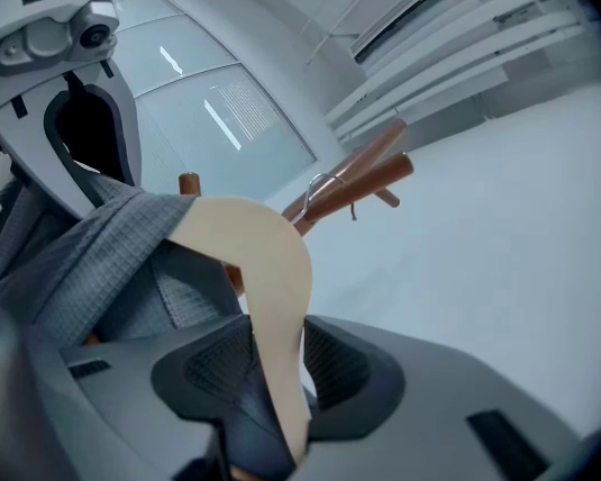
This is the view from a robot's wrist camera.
What's the distance from my viewpoint to the point at column 222, row 202?

Estimated at 10.8 centimetres.

camera to the point at column 233, row 330 distance pls

Looks like 8.3 centimetres.

Depth estimate for the point at column 236, row 217, please.

About 10.9 centimetres.

